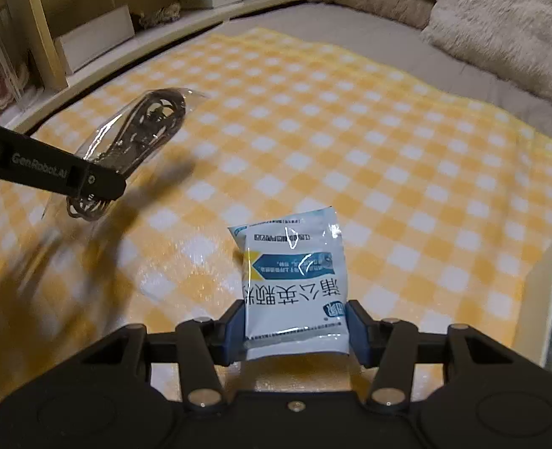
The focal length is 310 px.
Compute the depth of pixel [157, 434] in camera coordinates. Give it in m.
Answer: About 0.043 m.
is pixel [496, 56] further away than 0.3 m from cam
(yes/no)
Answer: yes
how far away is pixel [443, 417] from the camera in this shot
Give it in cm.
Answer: 4.4 cm or so.
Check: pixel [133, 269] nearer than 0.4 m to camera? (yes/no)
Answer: yes
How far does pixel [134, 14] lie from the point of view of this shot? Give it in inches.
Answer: The depth is 21.2 in.
